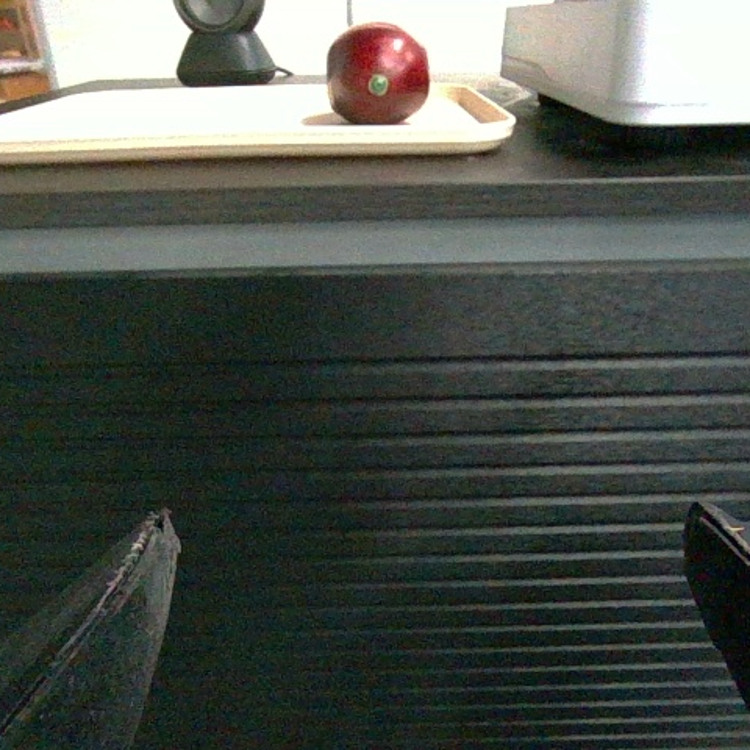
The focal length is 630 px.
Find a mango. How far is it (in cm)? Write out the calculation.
Pixel: (378, 71)
Endpoints: (327, 73), (428, 73)
Size in the image = 428 - 327 = 101 px
Physical size ≈ 5.7 cm
Depth = focal length * physical size / size in the image = 630 * 5.7 / 101 = 35.6 cm
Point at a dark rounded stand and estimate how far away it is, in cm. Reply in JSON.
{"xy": [222, 46], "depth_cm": 58.4}
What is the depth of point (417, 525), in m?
0.357
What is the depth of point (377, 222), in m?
0.279
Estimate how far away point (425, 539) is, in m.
0.361
